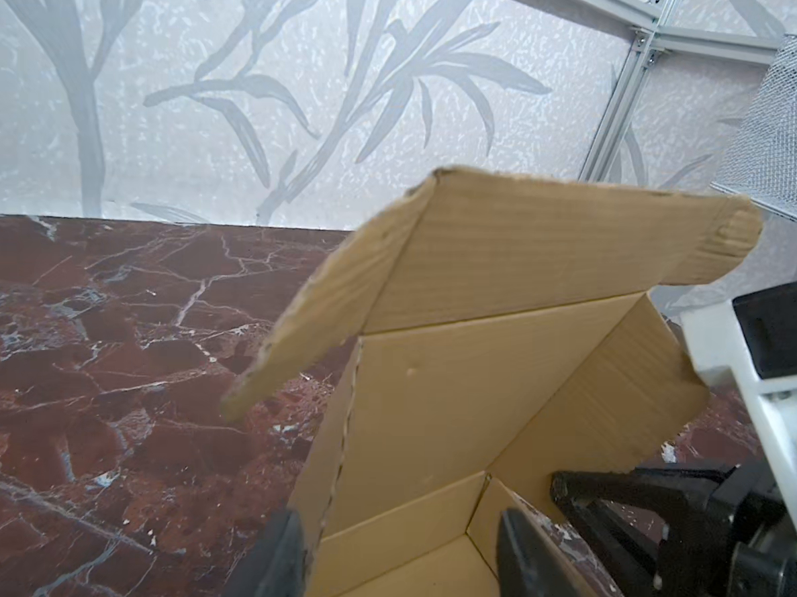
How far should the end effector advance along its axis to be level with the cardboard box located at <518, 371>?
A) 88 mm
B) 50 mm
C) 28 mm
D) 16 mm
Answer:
A)
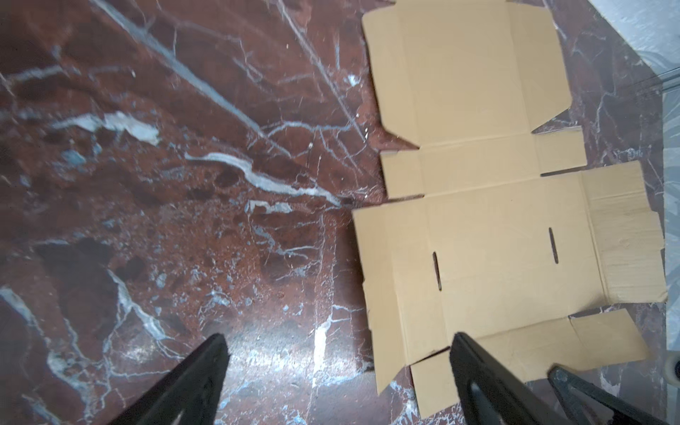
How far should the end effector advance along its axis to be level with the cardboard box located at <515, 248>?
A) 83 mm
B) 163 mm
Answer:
B)
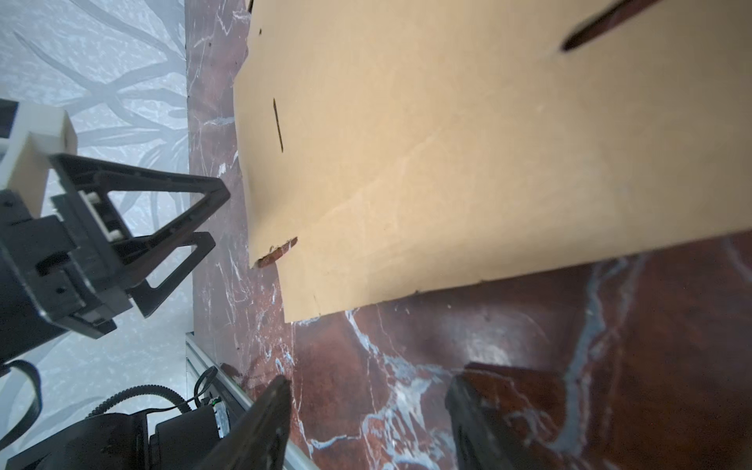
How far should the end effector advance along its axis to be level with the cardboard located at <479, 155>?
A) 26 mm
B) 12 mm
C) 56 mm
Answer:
A)
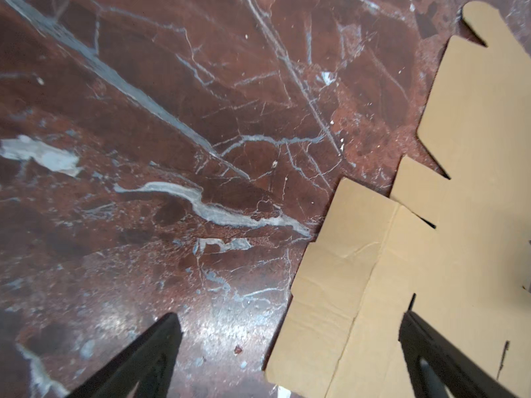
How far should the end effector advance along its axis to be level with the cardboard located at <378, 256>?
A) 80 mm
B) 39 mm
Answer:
A)
